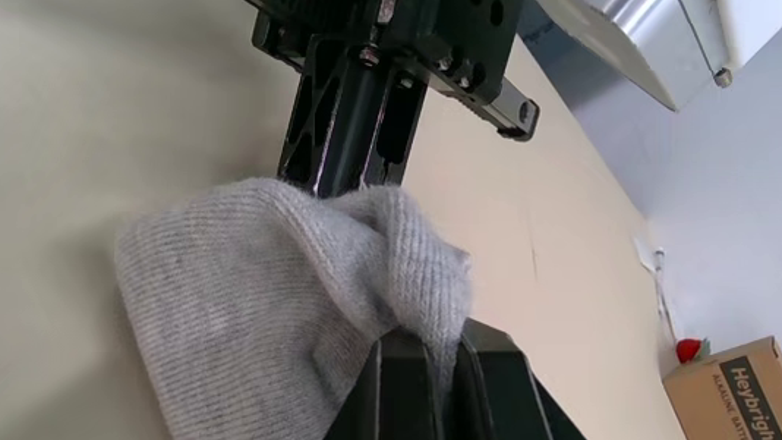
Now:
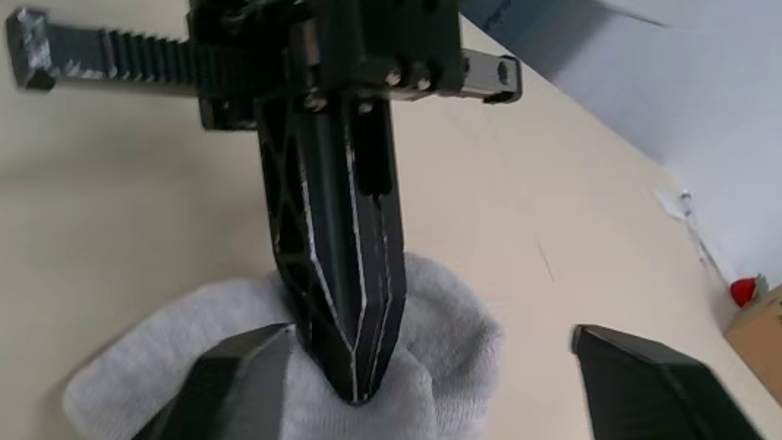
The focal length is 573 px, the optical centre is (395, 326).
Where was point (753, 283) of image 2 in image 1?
[698, 345]
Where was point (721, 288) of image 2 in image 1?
[670, 342]
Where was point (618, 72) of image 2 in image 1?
[630, 124]
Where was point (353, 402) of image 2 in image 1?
moved
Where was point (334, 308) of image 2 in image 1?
moved
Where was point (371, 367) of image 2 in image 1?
moved
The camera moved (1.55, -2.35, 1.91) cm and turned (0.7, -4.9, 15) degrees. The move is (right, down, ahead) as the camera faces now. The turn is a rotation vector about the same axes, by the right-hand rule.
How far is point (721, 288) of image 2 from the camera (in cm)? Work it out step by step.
In image 1: (670, 342)
Lens distortion: small
Corrected for the turn = (670, 342) rotated by (-0.7, 4.9, -15) degrees = (728, 268)
Shift in y = 268 − 288 = -20 px
Pixels from centre = 268 − 326 = -58 px
Depth = (focal length × move down − pixels from centre × move ahead) ÷ shift = (573 × (-2.35) − (-58) × 1.91) ÷ (-20) = (-1346.55 − (-110.78)) ÷ (-20) = -1235.77 ÷ (-20) = 61.8 cm
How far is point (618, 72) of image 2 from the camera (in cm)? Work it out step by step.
In image 1: (630, 124)
Lens distortion: small
Corrected for the turn = (630, 124) rotated by (-0.7, 4.9, -15) degrees = (625, 63)
Shift in y = 63 − 72 = -9 px, too small to triangulate
Depth by eye ≈ 88.3 cm
